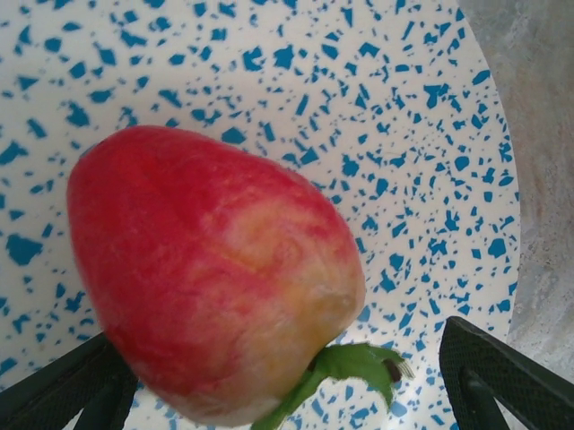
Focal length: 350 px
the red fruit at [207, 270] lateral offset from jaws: Left by 16 millimetres.
